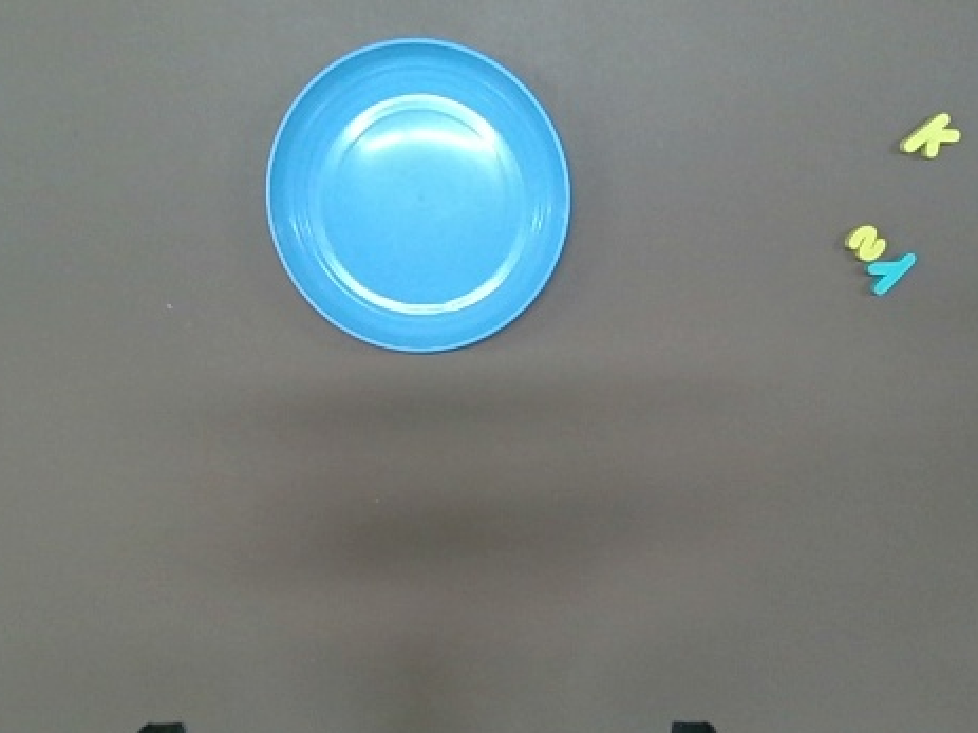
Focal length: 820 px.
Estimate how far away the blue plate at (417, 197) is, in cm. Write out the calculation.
True size: about 19.9 cm
Edge pixels: (418, 39), (418, 351)
Size in the image = 351 - 39 = 312 px
Distance from the camera = focal length * true size / size in the image = 820 * 19.9 / 312 = 52.3 cm
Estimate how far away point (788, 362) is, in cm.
59.0
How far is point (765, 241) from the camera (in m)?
0.56
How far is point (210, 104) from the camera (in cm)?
53.7
